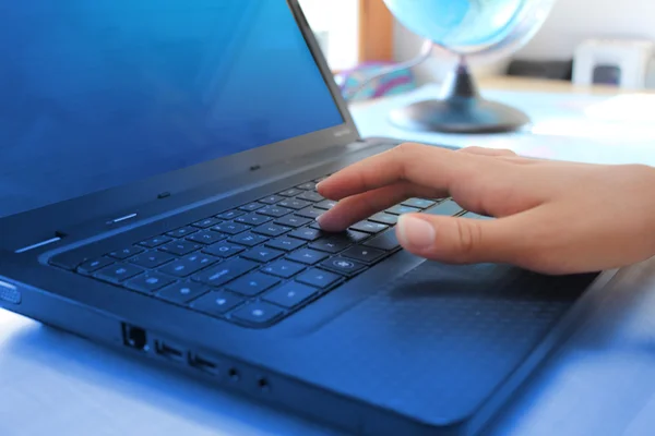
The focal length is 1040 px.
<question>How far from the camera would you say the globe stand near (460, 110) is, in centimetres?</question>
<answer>Approx. 96.1cm</answer>
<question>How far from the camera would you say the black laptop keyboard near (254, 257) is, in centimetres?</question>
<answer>Approx. 51.2cm</answer>
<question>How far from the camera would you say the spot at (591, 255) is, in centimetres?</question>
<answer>Approx. 49.1cm</answer>
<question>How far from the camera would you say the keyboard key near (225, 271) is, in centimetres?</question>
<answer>Approx. 49.3cm</answer>
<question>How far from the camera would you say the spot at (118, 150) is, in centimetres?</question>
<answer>Approx. 60.5cm</answer>
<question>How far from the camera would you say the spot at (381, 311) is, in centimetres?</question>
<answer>Approx. 46.1cm</answer>
